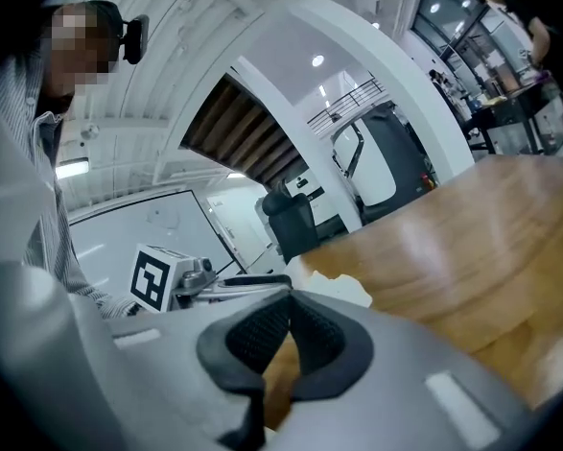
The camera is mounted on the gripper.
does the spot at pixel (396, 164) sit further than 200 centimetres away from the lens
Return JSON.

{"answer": false}

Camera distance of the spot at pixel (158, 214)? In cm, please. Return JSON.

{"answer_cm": 111.1}

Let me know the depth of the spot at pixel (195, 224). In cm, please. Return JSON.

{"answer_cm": 135.8}

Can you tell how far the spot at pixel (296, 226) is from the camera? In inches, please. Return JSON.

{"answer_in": 37.5}

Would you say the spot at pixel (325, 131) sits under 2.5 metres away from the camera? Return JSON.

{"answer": false}

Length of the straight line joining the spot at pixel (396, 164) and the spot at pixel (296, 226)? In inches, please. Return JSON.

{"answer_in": 42.6}

